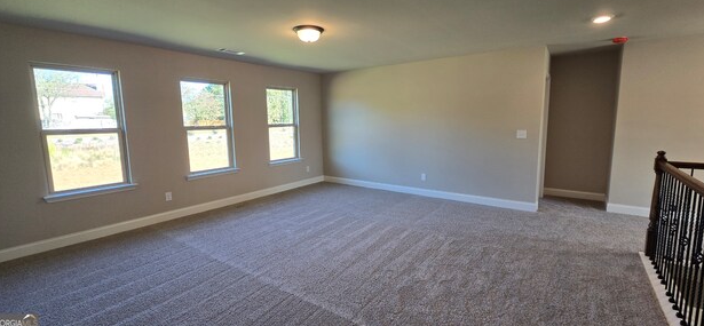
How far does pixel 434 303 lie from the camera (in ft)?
7.40

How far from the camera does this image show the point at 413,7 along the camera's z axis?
2.58 meters

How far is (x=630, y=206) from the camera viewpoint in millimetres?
4109

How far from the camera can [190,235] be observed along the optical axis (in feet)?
12.0

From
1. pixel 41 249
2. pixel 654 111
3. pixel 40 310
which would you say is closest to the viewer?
pixel 40 310

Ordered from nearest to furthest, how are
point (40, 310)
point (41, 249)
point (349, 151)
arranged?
point (40, 310) → point (41, 249) → point (349, 151)

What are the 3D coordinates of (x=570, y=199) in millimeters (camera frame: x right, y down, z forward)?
(3502, 585, 4935)

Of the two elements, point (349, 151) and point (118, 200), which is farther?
point (349, 151)

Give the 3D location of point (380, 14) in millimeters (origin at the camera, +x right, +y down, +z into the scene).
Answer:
(255, -1324, 2748)

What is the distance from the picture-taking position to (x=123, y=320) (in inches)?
84.0

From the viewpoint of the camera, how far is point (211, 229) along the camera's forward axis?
384 centimetres

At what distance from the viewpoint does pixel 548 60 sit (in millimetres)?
4398

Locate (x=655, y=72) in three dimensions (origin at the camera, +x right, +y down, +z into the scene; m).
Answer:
(3.74, -1.12, 3.78)

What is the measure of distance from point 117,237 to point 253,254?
1.82 meters

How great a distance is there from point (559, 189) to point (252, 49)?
17.4 feet

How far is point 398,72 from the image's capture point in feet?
17.5

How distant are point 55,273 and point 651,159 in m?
6.67

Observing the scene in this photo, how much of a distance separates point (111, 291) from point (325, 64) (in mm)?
4136

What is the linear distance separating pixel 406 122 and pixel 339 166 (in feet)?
5.90

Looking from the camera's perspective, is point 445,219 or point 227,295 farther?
point 445,219

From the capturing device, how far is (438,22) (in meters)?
2.98

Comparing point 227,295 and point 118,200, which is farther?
point 118,200

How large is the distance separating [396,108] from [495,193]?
84.4 inches
